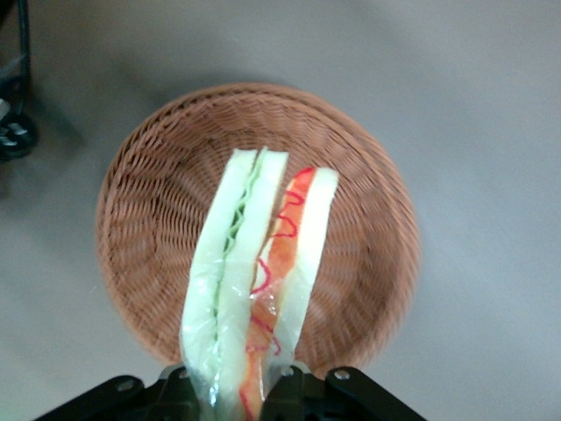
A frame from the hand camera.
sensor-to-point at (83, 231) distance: 37.4 centimetres.
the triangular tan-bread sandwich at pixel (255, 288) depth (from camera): 13.7 centimetres.
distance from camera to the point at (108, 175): 30.1 centimetres.
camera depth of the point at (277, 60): 31.7 centimetres.
